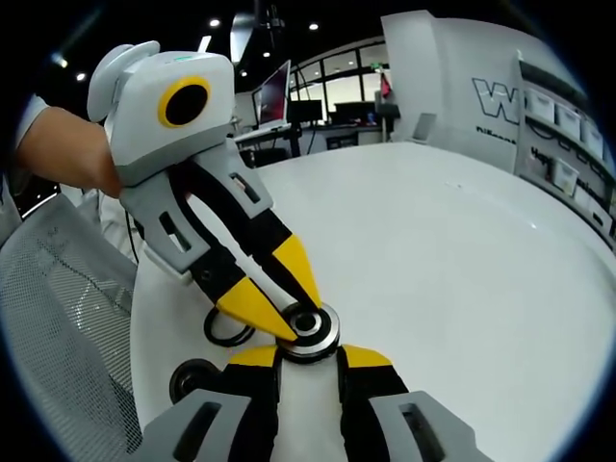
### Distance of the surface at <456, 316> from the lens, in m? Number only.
0.125

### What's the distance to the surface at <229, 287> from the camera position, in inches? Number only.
3.7

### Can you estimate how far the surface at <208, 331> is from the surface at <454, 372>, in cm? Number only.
18.2

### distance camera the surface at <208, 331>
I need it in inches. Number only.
5.4

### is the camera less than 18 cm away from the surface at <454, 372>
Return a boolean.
True

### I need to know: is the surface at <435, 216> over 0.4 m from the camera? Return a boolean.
False

